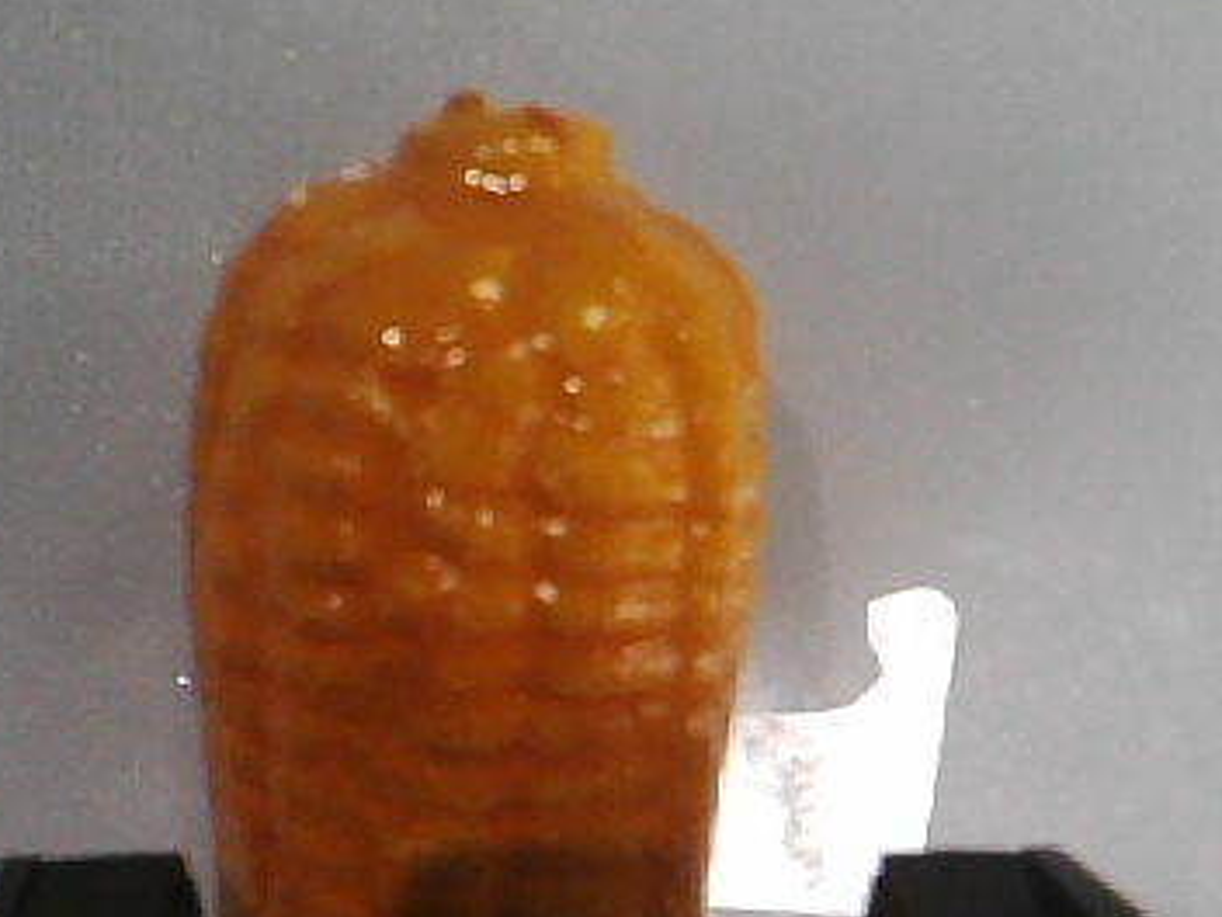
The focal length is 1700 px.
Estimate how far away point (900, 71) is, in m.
0.149
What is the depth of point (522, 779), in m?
0.116
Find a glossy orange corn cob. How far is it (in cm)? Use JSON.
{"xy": [477, 411], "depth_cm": 11.1}
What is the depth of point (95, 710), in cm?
16.1
